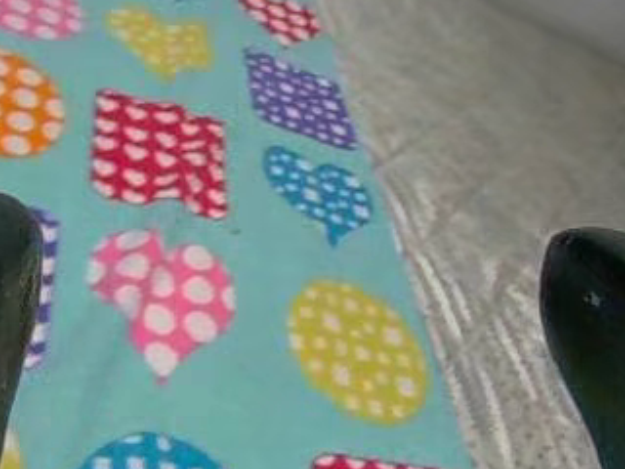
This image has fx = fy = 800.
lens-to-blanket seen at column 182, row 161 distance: 0.697 metres
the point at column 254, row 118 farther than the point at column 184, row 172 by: 0.125 metres
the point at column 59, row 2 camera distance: 0.760 metres
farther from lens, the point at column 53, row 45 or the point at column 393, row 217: the point at column 393, row 217
